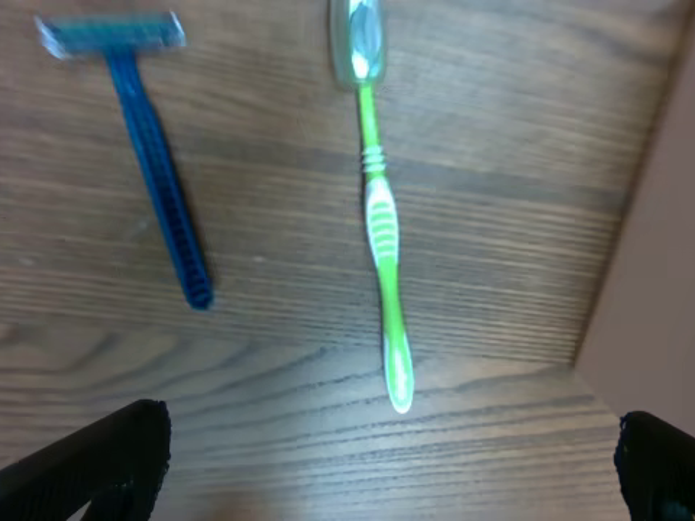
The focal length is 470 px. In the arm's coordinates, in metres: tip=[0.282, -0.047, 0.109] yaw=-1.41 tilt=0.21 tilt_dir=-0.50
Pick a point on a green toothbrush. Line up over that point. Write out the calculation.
Green toothbrush: pixel (378, 230)
Going straight down, the gripper lands at: (355, 257)
Offset right in the image ~ 0.010 m
Offset up in the image ~ 0.015 m
Image right, in the arm's axes = (cos(yaw), sin(yaw)) = (cos(-1.41), sin(-1.41)) = (0.160, -0.987)
Image up, in the arm's axes = (-sin(yaw), cos(yaw)) = (0.987, 0.160)
Move = offset right * image right + offset up * image up = 0.010 * (0.160, -0.987) + 0.015 * (0.987, 0.160) = (0.016, -0.007) m
Target = tip + move = (0.282, -0.047) + (0.016, -0.007) = (0.298, -0.054) m
Length of the move = sqrt(0.016**2 + (-0.007)**2) = 0.017 m
Already lined up (within 0.02 m)? 0.017 < 0.02, so yes
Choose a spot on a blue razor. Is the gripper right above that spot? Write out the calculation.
Blue razor: pixel (158, 172)
Going straight down, the gripper lands at: (355, 257)
Offset right in the image ~ -0.077 m
Offset up in the image ~ 0.040 m
Image right, in the arm's axes = (cos(yaw), sin(yaw)) = (cos(-1.41), sin(-1.41)) = (0.160, -0.987)
Image up, in the arm's axes = (-sin(yaw), cos(yaw)) = (0.987, 0.160)
Move = offset right * image right + offset up * image up = -0.077 * (0.160, -0.987) + 0.040 * (0.987, 0.160) = (0.027, 0.082) m
Target = tip + move = (0.282, -0.047) + (0.027, 0.082) = (0.309, 0.035) m
Length of the move = sqrt(0.027**2 + 0.082**2) = 0.086 m
Lined up (within 0.02 m)? 0.086 >= 0.02, so no
